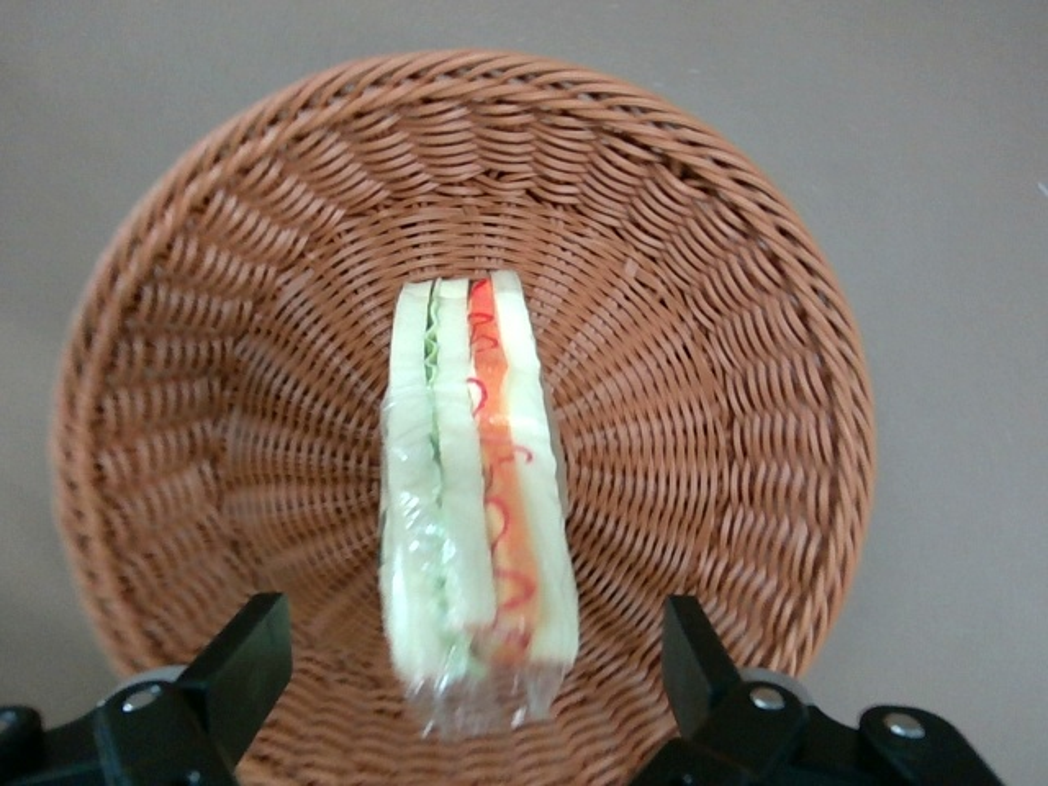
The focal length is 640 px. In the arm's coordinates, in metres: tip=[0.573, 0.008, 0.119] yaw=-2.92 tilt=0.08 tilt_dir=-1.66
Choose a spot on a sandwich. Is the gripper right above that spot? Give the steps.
Sandwich: pixel (475, 510)
Going straight down, the gripper lands at: (481, 604)
Error right in the image ≈ -0.001 m
Error up in the image ≈ 0.022 m
Image right, in the arm's axes = (cos(yaw), sin(yaw)) = (cos(-2.92), sin(-2.92)) = (-0.976, -0.220)
Image up, in the arm's axes = (-sin(yaw), cos(yaw)) = (0.220, -0.976)
Move = error right * image right + error up * image up = -0.001 * (-0.976, -0.220) + 0.022 * (0.220, -0.976) = (0.006, -0.021) m
Goal = tip + move = (0.573, 0.008) + (0.006, -0.021) = (0.579, -0.013) m
Length of the move = sqrt(0.006^2 + (-0.021)^2) = 0.022 m
Lined up (within 0.02 m)? 0.022 >= 0.02, so no
